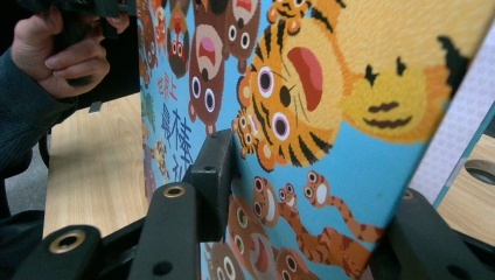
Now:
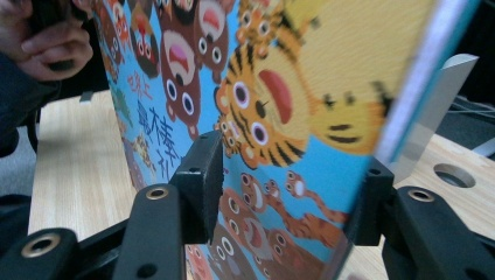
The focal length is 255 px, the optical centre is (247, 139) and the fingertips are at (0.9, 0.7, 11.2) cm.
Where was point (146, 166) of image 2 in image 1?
[161, 174]
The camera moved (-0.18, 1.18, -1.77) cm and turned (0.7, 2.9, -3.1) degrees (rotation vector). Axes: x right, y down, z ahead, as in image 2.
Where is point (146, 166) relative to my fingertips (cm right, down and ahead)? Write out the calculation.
Match in image 1: (161, 174)
Lens distortion: small
Corrected for the turn = (161, 174) rotated by (-0.7, -2.9, 3.1) degrees = (144, 173)
Parallax in y = 173 - 166 = 7 px, too small to triangulate
Depth by eye: about 24.8 cm
Right of the camera = (x - centre x) * depth / focal length = (146 - 247) * 24.8 / 255 = -9.8 cm
Down from the camera = (y - centre y) * depth / focal length = (166 - 139) * 24.8 / 255 = 2.6 cm
Offset = (right, down, depth) - fingertips = (-9.8, 2.6, 24.8) - (0.9, 0.7, 11.2) = (-10.7, 1.9, 13.6) cm
Is that point where the fingertips would close? no
